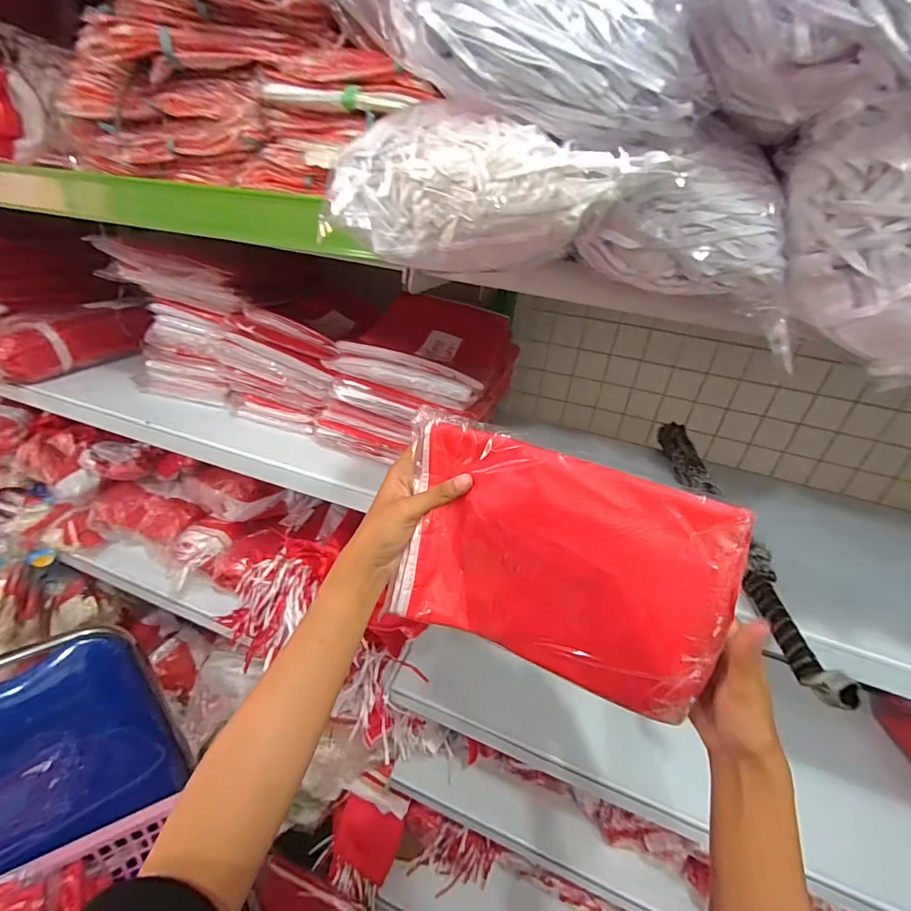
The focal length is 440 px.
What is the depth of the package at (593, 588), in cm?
33.6
